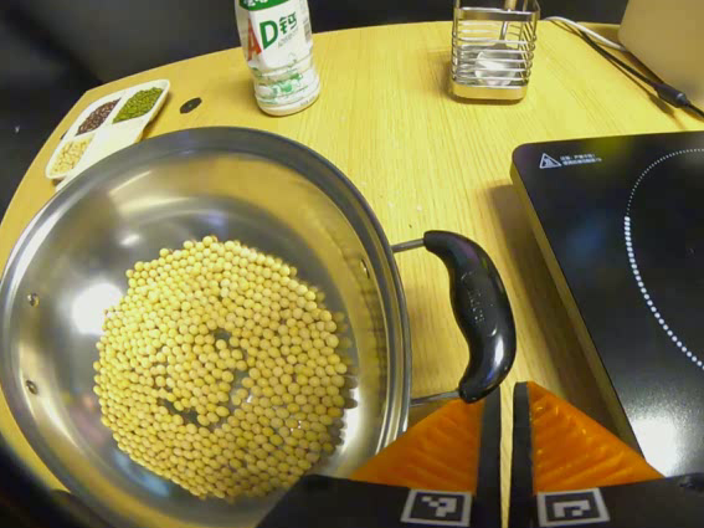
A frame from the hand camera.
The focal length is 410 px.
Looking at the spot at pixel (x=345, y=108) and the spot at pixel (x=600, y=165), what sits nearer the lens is the spot at pixel (x=600, y=165).
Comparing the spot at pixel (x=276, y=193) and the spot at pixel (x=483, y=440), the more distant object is the spot at pixel (x=276, y=193).
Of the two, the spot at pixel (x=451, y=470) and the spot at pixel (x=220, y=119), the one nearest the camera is the spot at pixel (x=451, y=470).
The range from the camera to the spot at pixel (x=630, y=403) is 12.6 cm.
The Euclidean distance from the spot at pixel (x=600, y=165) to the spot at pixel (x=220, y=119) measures 36.5 cm.
